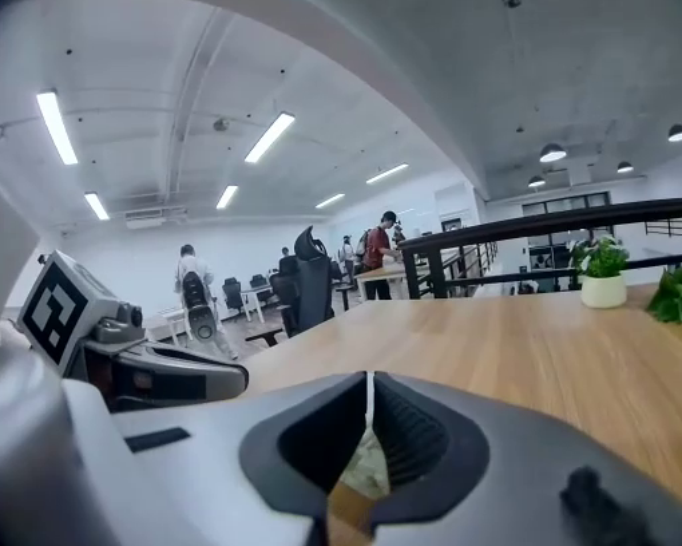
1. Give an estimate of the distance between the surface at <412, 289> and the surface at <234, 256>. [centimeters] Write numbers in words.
five hundred ninety centimetres
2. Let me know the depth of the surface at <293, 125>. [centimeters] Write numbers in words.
three hundred forty-one centimetres
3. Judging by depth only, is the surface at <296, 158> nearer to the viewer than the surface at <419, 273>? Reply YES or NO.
NO
